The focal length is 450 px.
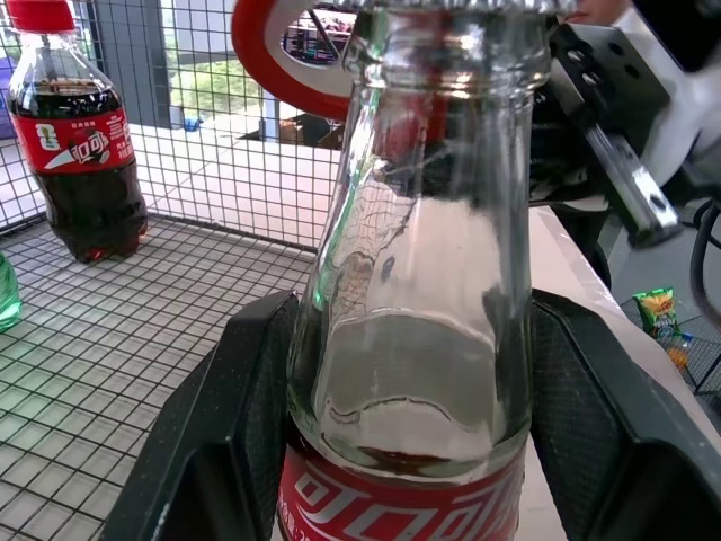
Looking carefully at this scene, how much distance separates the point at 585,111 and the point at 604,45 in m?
0.03

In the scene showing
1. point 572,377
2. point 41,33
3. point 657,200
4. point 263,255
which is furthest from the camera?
point 263,255

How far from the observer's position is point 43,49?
0.25 metres

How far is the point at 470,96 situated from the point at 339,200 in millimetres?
27

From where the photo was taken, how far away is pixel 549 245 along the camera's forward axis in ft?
1.29

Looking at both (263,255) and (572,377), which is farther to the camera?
(263,255)

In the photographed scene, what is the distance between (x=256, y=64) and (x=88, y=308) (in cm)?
24.0

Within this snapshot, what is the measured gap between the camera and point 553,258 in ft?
1.22

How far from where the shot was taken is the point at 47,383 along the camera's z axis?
8.62 inches

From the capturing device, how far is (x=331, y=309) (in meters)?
0.08

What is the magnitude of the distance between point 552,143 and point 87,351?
0.25m

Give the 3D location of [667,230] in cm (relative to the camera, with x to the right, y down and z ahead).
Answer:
(7.7, -1.0, 11.3)

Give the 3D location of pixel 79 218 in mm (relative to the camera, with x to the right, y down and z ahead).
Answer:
(-186, -35, 293)

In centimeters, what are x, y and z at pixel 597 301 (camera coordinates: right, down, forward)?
(16.9, 2.2, 31.9)

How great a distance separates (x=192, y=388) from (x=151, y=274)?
0.28m

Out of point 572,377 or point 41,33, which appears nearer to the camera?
point 572,377

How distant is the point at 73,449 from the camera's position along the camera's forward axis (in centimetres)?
18.9

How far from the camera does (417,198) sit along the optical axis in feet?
0.24

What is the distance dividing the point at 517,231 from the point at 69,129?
0.928ft

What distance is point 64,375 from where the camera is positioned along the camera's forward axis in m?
0.22

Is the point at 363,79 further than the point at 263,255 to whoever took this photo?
No

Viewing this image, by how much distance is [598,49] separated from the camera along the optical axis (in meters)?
0.13

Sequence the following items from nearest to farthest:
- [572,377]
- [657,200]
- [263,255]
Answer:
1. [572,377]
2. [657,200]
3. [263,255]
